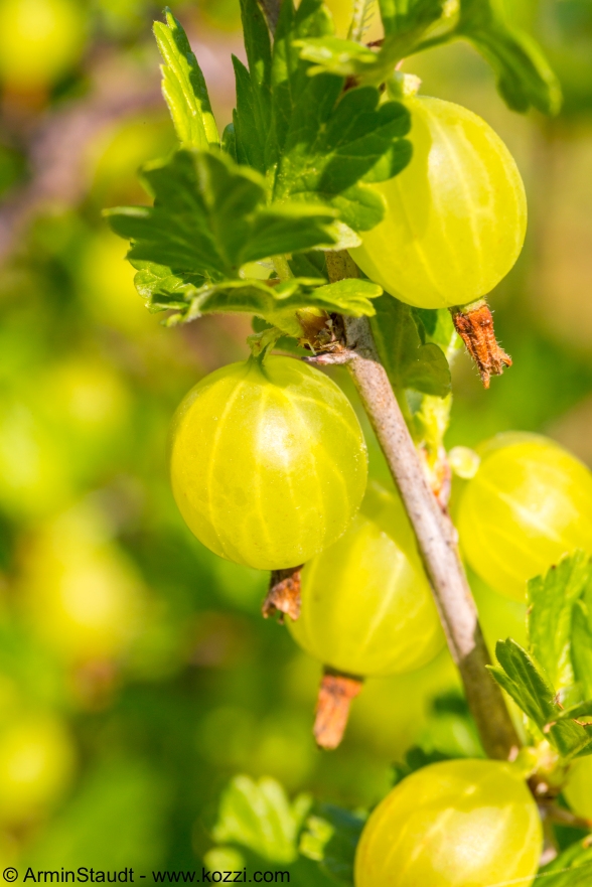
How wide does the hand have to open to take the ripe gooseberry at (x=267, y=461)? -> ~1.7 centimetres
